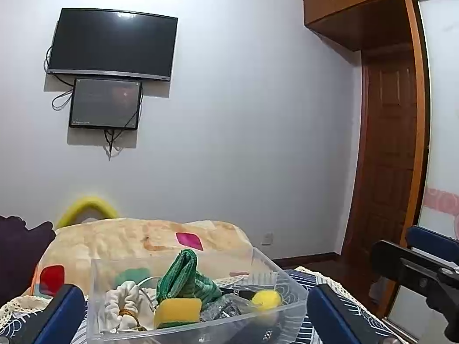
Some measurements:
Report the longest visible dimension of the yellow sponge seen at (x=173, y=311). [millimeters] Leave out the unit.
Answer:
47
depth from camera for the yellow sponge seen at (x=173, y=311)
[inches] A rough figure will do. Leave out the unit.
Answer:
10
